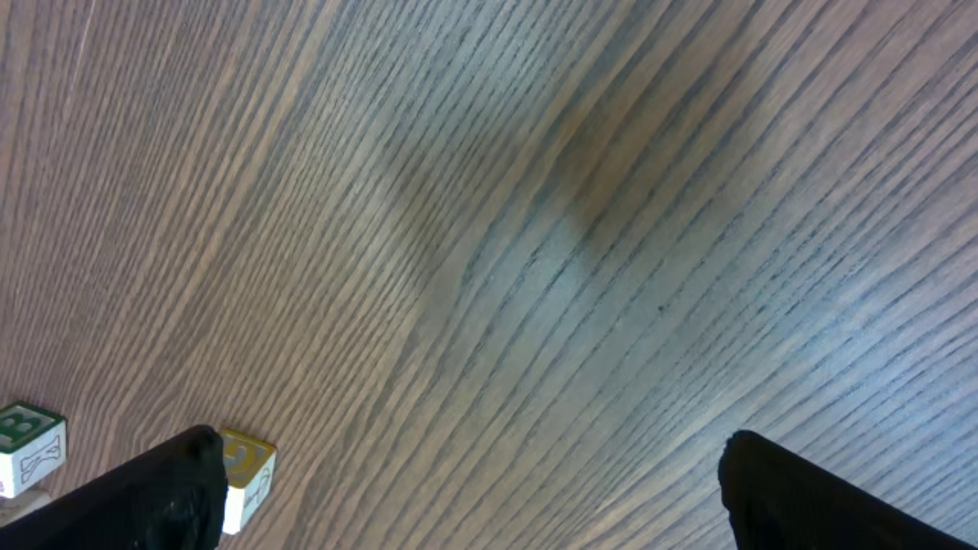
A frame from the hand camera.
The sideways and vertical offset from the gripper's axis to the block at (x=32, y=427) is 24 cm left and 11 cm down.
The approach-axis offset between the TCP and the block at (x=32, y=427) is 13 cm.
